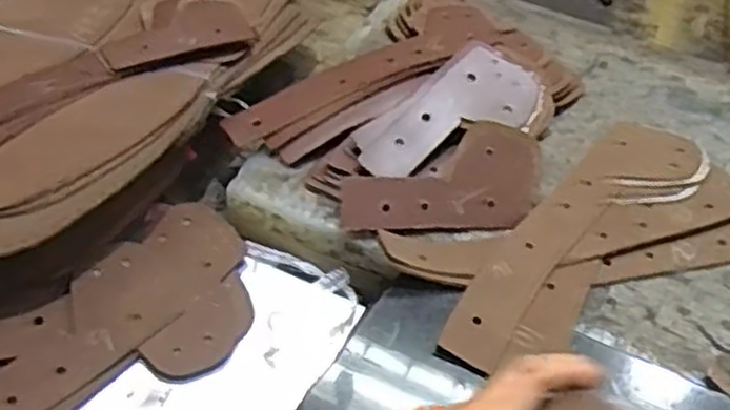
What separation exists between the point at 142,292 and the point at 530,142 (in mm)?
251

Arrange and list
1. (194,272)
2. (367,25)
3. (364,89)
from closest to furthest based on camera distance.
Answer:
(194,272)
(364,89)
(367,25)

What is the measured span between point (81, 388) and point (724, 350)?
1.146ft

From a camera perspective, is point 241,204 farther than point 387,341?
Yes

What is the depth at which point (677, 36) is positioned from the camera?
2.330 feet

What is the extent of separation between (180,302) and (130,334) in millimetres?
33

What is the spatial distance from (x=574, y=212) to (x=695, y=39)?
314 millimetres

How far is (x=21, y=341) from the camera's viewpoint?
17.03 inches

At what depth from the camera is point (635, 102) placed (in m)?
0.578

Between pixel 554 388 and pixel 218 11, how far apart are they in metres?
0.369

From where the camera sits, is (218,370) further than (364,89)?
No

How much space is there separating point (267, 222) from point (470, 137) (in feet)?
0.450

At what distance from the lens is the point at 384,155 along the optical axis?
48.3 centimetres

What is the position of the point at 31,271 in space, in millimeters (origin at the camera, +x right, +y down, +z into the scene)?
(-190, 38, 446)

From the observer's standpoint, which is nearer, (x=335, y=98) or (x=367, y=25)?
(x=335, y=98)

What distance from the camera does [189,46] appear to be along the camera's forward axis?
51.0cm

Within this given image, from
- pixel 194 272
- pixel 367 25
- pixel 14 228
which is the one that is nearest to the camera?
pixel 14 228

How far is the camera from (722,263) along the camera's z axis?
1.580 ft

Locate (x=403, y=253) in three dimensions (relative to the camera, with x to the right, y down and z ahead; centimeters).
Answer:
(2.2, 2.7, 44.7)

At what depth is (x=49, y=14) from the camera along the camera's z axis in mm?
536

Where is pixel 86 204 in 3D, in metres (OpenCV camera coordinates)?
(-0.150, 0.000, 0.421)

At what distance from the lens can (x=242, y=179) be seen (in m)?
0.493

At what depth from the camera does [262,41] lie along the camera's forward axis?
1.832 ft
